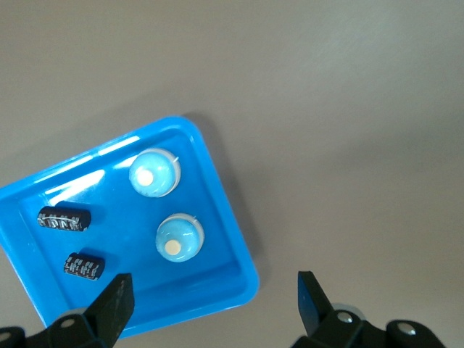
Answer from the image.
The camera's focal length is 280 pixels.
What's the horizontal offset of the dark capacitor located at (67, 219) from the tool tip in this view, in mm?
211 mm left, more or less.

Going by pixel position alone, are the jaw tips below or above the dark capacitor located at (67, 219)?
The jaw tips appear below the dark capacitor located at (67, 219) in the image.

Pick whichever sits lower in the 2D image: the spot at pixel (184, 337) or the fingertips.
In the 2D image, the spot at pixel (184, 337) appears lower than the fingertips.

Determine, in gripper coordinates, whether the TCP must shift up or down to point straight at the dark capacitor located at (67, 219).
You'd move down.

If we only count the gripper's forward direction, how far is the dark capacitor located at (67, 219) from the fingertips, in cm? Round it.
Still 21 cm.

